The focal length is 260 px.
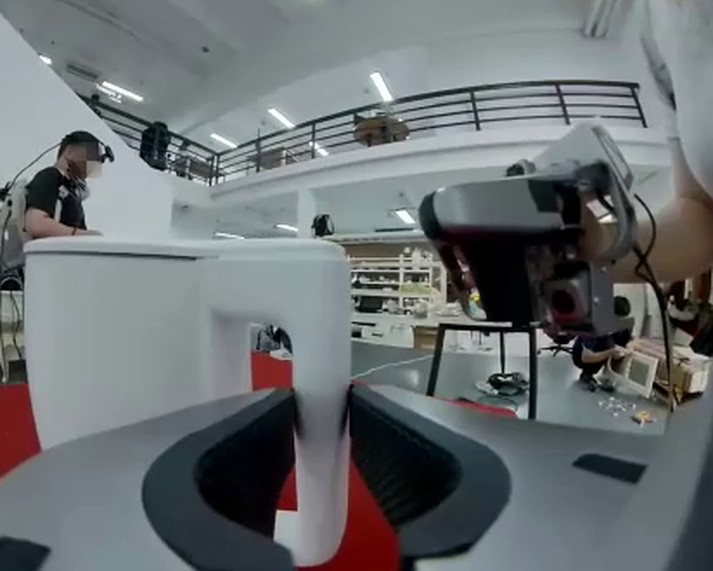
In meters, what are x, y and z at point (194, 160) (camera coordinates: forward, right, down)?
(3.991, -2.985, -2.344)

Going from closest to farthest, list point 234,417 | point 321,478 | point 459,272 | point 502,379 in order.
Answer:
point 234,417
point 321,478
point 459,272
point 502,379

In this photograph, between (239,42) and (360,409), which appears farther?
(239,42)

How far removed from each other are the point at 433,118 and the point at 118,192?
413.9 cm

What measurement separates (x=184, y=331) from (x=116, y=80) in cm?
657.9

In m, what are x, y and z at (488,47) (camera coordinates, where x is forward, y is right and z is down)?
(2.945, 2.160, -3.599)

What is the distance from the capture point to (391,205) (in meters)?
4.735

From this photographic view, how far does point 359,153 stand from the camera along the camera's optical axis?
3.460 metres

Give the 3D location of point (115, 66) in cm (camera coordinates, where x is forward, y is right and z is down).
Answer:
(261.4, -431.0, -400.7)

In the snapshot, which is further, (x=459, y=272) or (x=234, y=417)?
(x=459, y=272)

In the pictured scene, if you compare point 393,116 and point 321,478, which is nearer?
point 321,478

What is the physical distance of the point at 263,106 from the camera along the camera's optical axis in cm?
425.2

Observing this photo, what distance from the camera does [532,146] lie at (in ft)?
8.921

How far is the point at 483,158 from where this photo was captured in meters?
2.976

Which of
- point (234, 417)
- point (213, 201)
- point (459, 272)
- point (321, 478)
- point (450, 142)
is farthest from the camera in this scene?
point (213, 201)

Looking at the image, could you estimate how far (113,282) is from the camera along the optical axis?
0.095 metres

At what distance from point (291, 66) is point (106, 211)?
12.613 ft

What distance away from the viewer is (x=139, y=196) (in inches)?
84.51

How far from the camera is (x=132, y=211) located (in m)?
2.066

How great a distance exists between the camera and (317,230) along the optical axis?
3.789m

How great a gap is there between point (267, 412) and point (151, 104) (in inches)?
269.48

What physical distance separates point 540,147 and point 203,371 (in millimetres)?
3903

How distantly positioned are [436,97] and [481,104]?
66.6 cm
